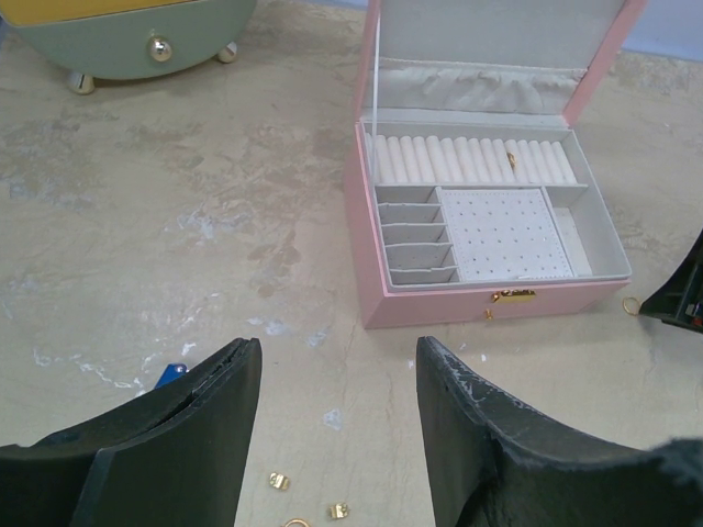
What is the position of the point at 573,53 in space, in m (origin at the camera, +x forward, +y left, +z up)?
(0.430, -0.206, 0.194)

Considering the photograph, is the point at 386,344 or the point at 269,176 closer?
the point at 386,344

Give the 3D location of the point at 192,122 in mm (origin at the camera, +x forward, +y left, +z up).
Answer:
(493, 165, 146)

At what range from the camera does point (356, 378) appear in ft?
1.330

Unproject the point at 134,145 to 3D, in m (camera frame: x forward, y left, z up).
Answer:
(0.468, 0.213, 0.116)

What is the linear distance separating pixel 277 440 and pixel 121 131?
0.335m

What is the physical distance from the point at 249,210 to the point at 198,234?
2.12 inches

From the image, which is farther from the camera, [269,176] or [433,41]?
[269,176]

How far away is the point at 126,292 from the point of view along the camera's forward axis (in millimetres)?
402

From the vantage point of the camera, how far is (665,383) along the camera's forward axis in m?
0.458

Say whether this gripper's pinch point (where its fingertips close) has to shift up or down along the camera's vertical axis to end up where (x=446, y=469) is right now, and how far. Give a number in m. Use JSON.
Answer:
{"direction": "down", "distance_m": 0.017}

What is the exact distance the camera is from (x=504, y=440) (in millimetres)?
68

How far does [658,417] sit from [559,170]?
10.11 inches

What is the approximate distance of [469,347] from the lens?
0.437 meters

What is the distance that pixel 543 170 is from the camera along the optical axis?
18.19 inches

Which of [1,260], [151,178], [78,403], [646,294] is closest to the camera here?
[78,403]

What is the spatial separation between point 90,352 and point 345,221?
25.1cm

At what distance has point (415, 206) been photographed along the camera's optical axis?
1.322 feet

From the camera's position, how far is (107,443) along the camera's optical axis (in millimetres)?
68

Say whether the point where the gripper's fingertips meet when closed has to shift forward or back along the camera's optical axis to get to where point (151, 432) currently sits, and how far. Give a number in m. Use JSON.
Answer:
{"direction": "back", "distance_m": 0.073}

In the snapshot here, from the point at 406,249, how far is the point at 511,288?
91mm

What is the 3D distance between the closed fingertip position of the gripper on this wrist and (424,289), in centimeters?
22.5

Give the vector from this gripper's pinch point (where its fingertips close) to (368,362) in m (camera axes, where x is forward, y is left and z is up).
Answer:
(0.265, -0.019, -0.061)

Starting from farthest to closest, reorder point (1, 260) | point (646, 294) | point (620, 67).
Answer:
point (620, 67) → point (646, 294) → point (1, 260)

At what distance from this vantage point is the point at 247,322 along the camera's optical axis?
1.345 ft

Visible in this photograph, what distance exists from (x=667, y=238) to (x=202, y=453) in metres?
0.610

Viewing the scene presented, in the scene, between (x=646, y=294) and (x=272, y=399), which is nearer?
(x=272, y=399)
